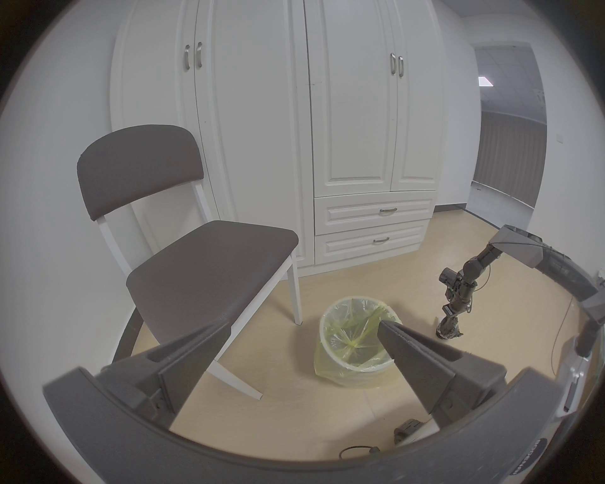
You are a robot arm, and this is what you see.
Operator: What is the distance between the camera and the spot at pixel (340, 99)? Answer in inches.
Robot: Close to 19.1 inches.
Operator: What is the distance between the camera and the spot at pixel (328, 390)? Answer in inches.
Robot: Close to 16.7 inches.
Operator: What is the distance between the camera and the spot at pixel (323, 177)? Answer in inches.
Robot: Close to 25.2 inches.
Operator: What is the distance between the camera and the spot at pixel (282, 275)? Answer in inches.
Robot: Close to 16.2 inches.
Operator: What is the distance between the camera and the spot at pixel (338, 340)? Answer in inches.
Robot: Close to 18.5 inches.
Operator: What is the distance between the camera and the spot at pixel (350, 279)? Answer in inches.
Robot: Close to 34.3 inches.
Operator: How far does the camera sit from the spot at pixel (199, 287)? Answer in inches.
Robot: About 10.8 inches.
